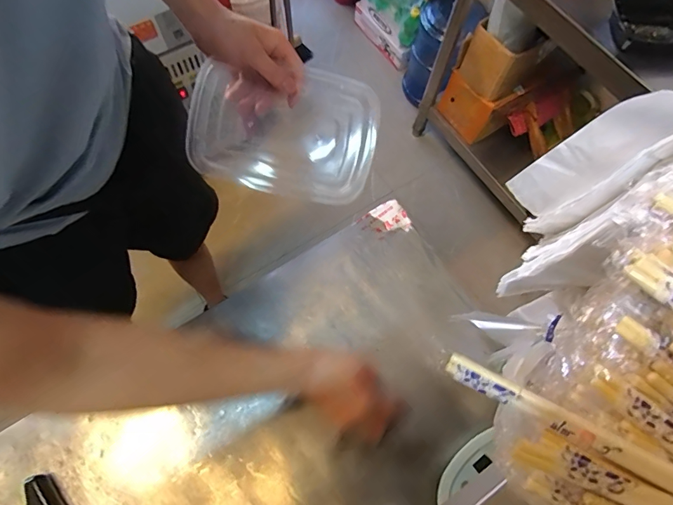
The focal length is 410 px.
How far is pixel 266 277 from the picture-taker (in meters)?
0.624

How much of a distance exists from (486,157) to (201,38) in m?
1.108

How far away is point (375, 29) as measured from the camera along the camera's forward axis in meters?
1.678

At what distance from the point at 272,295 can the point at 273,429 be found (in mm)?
183

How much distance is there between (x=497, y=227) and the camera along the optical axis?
1.454 metres

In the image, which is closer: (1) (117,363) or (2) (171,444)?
(1) (117,363)

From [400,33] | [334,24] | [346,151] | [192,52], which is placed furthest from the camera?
[334,24]

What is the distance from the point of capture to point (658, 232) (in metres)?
0.192

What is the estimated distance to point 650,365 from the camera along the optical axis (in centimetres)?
18.4

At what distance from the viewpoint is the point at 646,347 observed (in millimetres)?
185

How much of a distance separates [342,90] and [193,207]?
0.516 metres

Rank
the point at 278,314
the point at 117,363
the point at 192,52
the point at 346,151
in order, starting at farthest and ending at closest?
the point at 192,52
the point at 278,314
the point at 346,151
the point at 117,363

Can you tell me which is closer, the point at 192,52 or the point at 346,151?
the point at 346,151

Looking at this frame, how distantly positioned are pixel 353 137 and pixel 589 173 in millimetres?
248

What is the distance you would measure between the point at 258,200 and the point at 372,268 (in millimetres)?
843

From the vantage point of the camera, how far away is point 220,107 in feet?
1.552

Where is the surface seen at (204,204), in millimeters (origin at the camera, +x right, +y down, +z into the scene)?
(-282, -103, 879)

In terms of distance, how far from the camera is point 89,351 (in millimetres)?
330

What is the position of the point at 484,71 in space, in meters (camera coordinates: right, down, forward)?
(0.414, -0.506, 1.146)

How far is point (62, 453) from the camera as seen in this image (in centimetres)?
51.2

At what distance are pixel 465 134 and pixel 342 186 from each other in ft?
3.409

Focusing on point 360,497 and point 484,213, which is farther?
point 484,213

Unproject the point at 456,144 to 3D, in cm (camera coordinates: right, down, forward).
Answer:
(41.7, -37.3, 142.1)
